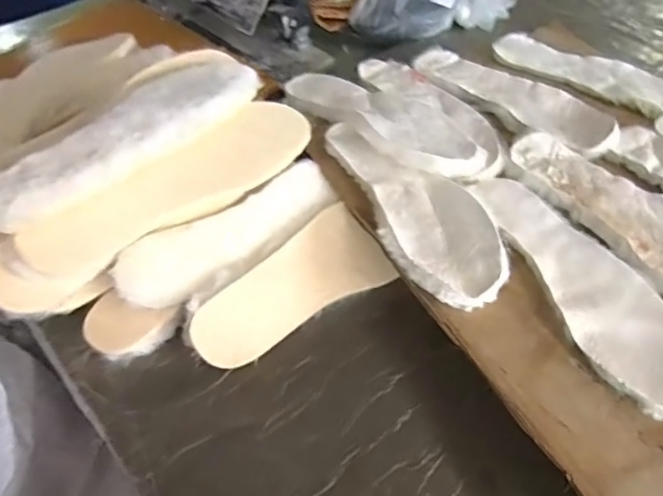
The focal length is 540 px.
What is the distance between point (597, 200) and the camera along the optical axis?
1.704 feet

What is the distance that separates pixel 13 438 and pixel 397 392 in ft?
1.170

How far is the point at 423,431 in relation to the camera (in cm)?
46.0

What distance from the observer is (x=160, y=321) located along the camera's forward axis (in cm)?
50.6

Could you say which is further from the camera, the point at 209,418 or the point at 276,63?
the point at 276,63

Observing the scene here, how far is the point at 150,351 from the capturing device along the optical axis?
1.672 ft

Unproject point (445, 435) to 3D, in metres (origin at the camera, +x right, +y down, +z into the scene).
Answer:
(0.100, 0.164, 0.456)

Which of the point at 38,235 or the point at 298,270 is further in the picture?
the point at 298,270

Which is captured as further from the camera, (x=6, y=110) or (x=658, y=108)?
(x=6, y=110)

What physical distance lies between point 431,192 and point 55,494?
0.500 m

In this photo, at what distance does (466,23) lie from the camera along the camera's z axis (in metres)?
0.805

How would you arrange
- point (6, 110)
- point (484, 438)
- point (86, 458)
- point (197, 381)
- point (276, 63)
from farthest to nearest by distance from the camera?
point (276, 63), point (6, 110), point (86, 458), point (197, 381), point (484, 438)

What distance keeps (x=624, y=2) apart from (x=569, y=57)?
0.239 meters

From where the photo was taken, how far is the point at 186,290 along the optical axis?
49.9cm

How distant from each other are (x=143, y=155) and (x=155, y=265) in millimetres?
97

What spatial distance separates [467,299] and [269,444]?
8.19 inches

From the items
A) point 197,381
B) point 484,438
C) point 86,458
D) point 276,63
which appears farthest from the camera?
point 276,63

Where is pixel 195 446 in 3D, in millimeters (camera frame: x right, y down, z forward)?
(-111, 167, 462)

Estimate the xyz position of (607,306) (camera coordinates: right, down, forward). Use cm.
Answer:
(23.3, 5.0, 42.8)

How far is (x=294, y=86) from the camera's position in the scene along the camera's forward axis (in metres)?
0.694

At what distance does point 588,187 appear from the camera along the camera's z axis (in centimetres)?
53.3

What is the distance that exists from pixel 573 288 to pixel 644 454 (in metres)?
0.146

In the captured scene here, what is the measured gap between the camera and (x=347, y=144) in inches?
23.54
